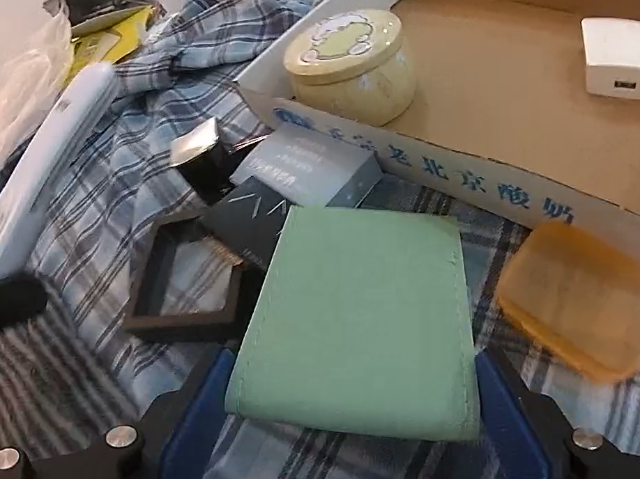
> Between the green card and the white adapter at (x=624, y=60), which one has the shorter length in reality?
The white adapter.
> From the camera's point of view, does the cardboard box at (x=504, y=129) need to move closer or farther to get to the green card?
Closer.
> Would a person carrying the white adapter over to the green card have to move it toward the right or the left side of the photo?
Left.
